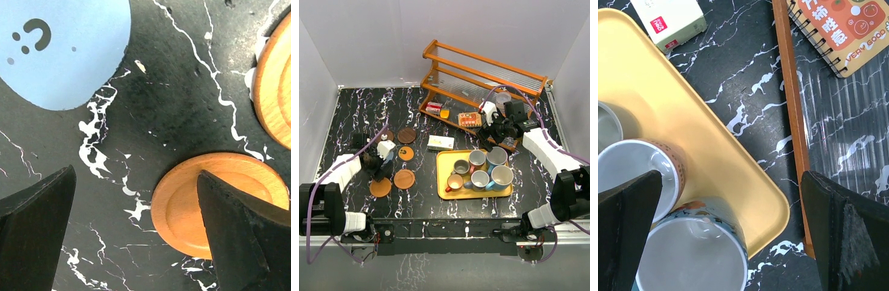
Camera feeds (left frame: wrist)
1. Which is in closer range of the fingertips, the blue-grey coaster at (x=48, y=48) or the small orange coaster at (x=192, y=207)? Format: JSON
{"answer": "small orange coaster"}
